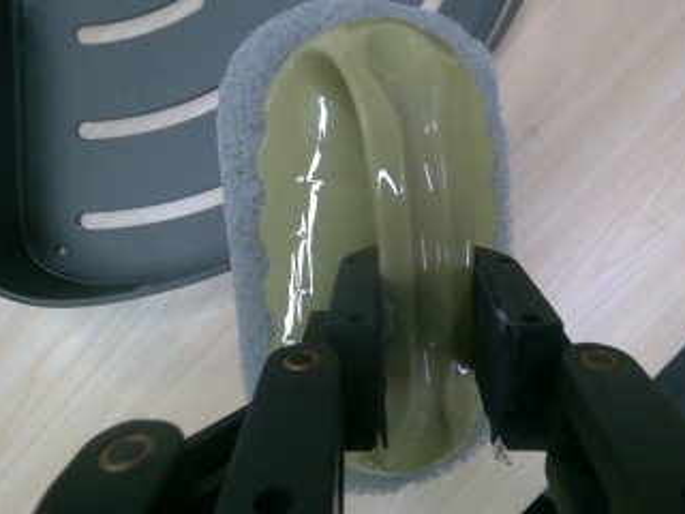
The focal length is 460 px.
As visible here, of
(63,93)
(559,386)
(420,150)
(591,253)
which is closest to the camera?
(559,386)

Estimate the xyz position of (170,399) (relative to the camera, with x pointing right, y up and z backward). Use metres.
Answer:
(-0.084, -0.070, -0.233)

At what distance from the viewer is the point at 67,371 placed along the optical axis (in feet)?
0.75

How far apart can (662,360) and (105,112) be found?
314 millimetres

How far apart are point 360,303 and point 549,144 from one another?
0.622 ft

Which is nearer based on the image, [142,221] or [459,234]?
[459,234]

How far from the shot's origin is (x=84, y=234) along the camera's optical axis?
0.22 metres

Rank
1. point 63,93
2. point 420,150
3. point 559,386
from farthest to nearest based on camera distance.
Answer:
1. point 63,93
2. point 420,150
3. point 559,386

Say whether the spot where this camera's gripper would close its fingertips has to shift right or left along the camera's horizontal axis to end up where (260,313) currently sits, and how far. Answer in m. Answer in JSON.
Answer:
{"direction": "left", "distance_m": 0.043}

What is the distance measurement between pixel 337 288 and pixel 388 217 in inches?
0.71

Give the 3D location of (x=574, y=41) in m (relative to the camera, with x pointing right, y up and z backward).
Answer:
(0.116, 0.107, -0.221)

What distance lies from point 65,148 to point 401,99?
7.14 inches

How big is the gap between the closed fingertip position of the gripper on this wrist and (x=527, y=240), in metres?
0.14

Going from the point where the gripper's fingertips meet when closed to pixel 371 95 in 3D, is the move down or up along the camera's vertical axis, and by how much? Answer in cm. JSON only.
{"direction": "up", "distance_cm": 3.8}

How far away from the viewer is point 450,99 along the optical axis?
9.5 centimetres

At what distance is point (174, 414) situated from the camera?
0.23 m

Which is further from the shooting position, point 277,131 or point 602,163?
point 602,163

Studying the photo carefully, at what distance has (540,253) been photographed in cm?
23.5

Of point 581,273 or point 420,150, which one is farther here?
point 581,273

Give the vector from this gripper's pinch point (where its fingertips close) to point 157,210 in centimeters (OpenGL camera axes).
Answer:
(-10.4, 2.8, -10.8)

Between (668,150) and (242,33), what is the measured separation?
0.22 metres

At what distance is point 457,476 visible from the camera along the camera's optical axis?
9.79 inches

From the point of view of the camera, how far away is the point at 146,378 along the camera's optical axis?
231 millimetres

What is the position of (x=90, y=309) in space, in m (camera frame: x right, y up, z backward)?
(-0.117, -0.024, -0.225)

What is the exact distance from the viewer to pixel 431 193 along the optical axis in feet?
0.30

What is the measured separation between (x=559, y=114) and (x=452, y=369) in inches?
7.17

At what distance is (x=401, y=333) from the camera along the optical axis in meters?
0.10
